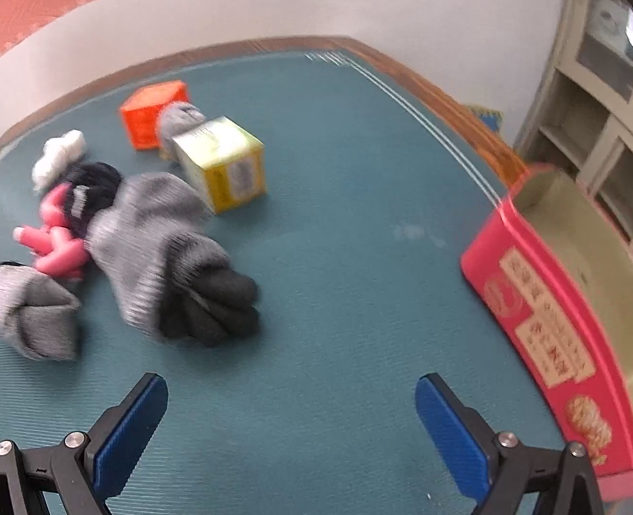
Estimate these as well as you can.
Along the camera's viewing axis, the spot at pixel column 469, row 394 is 14 cm out.
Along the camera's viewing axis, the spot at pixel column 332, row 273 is 18 cm out.
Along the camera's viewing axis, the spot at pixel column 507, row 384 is 14 cm out.
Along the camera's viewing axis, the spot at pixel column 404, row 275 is 18 cm out.
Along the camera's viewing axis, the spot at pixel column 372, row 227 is 20 cm out.
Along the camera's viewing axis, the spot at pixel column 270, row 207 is 21 cm out.
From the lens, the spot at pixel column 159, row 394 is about 9 cm away.
